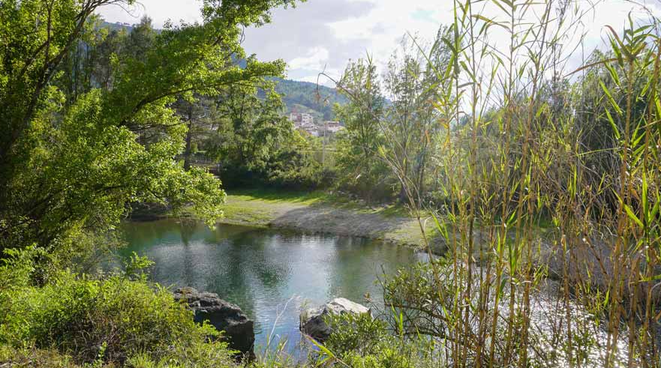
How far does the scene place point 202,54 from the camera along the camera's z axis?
24.5 ft

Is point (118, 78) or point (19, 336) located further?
point (118, 78)

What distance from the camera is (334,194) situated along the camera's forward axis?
20.0 metres

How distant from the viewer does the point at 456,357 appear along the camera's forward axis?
131 centimetres

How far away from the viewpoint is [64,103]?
7.68m

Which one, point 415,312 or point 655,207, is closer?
point 655,207

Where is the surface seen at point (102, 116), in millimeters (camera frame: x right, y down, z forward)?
(-4002, -1184, 6761)

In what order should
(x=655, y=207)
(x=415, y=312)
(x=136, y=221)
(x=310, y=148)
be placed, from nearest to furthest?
(x=655, y=207)
(x=415, y=312)
(x=136, y=221)
(x=310, y=148)

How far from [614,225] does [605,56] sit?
72 cm

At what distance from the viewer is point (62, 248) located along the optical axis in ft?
22.1

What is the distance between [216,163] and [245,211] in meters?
8.59

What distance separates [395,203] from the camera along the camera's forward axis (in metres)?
17.3

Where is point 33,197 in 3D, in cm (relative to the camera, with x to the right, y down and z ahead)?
(-467, 21, 603)

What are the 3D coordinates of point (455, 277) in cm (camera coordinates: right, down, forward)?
(43, 32, 135)

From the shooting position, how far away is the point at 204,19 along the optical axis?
785 centimetres

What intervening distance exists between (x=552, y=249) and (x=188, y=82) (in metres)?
7.24

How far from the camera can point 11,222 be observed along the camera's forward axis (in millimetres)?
5789

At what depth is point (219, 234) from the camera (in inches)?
527

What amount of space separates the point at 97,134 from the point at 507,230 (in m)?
6.94

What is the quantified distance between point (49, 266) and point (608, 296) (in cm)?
722

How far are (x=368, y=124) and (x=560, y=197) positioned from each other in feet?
49.6

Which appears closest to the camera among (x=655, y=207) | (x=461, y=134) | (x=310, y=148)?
(x=655, y=207)

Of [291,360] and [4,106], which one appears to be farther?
[4,106]
